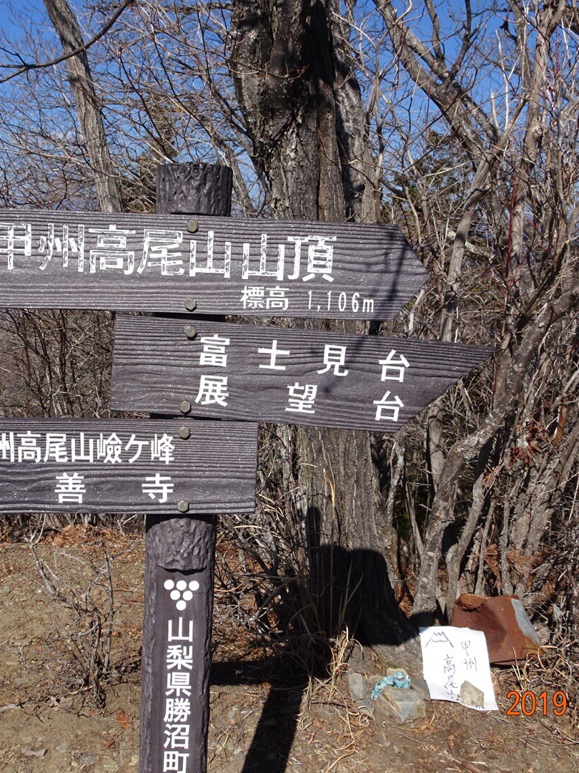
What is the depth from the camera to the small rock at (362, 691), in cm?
335.0
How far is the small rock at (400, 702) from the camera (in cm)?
331.2
